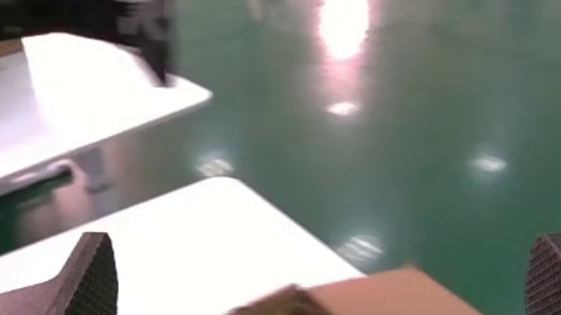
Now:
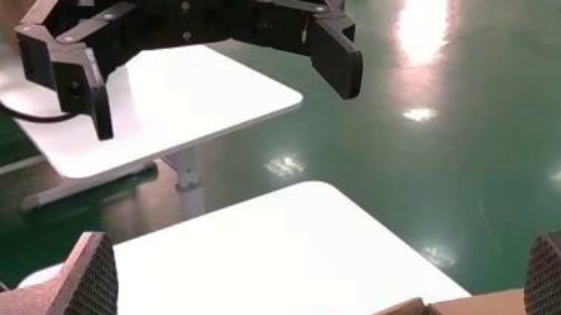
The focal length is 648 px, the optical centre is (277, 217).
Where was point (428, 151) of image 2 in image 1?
[349, 144]
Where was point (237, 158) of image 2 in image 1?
[159, 159]
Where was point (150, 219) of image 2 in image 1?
[66, 223]
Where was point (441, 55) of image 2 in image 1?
[360, 50]
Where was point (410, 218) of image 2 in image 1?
[332, 211]
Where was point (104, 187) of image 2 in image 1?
[18, 193]
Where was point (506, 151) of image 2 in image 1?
[421, 142]
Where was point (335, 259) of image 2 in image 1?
[240, 252]
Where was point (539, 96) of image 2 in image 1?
[451, 88]
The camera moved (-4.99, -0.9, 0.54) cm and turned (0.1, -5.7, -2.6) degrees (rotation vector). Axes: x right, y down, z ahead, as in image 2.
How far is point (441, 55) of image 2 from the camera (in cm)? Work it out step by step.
Same point in image 1: (360, 50)
Lens distortion: small
Without the rotation = (360, 50) rotated by (-0.1, 5.7, 2.6) degrees = (434, 54)
Parallax in x = 434 - 441 = -7 px, too small to triangulate
Depth by eye ≈ 337.0 cm
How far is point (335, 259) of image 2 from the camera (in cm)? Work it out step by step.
Same point in image 1: (240, 252)
Lens distortion: small
Without the rotation = (240, 252) rotated by (-0.1, 5.7, 2.6) degrees = (303, 253)
Parallax in x = 303 - 335 = -32 px
Pixels from centre = 303 - 277 = 26 px
Depth = (focal length × move right - pixels from centre × move ahead) / parallax = (648 × (-4.99) - 26 × 0.54) / (-32) = (-3233.52 - 14.04) / (-32) = -3247.56 / (-32) = 101.5 cm
